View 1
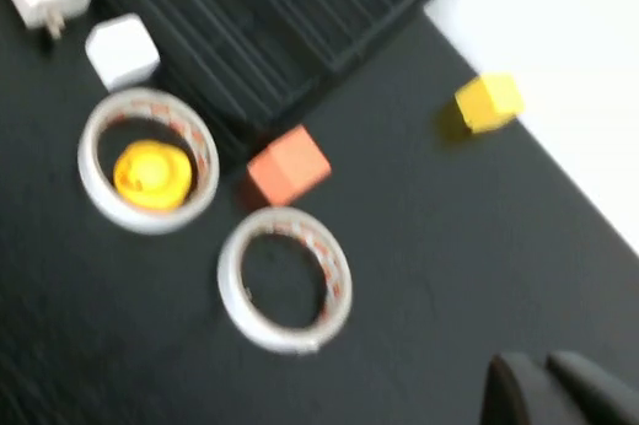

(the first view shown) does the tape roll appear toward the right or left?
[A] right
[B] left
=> [B] left
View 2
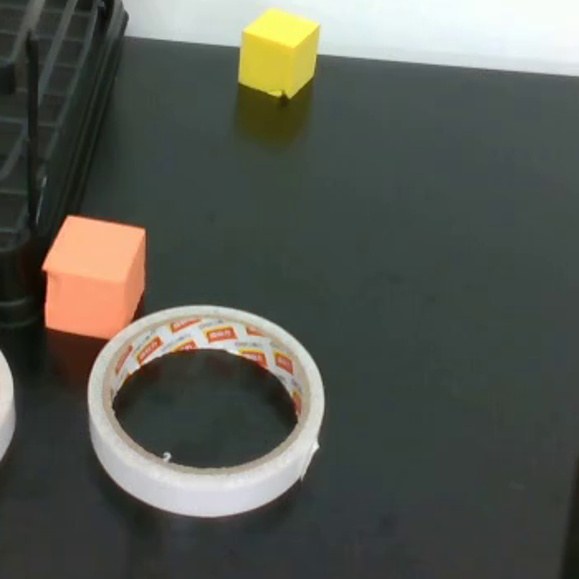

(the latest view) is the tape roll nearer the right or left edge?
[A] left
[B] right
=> [A] left
